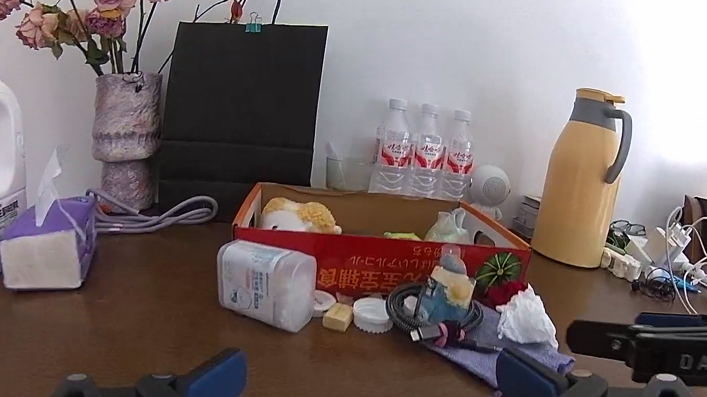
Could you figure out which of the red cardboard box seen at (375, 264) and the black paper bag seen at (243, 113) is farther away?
the black paper bag

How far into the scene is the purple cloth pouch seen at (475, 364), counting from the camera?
31.2 centimeters

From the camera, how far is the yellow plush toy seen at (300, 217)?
51.7 centimeters

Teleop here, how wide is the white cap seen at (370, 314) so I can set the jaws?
3.2 centimeters

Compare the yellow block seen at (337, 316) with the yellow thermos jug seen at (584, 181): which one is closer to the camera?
the yellow block

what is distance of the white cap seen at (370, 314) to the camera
35.4 centimeters

